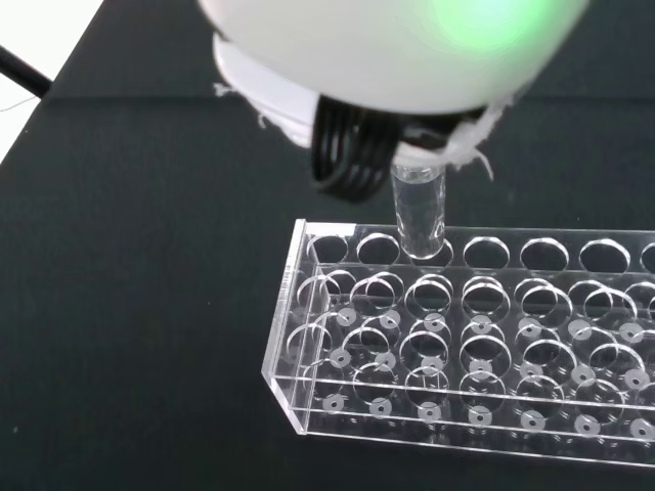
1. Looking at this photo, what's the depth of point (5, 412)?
It's 34.4 centimetres away.
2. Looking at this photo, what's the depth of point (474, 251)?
It's 35.2 centimetres away.
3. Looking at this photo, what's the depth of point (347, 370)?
It's 31.9 centimetres away.
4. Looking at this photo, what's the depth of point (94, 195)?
It's 43.0 centimetres away.
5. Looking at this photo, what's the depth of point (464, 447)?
It's 29.4 centimetres away.
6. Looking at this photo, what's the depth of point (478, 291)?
It's 33.5 centimetres away.
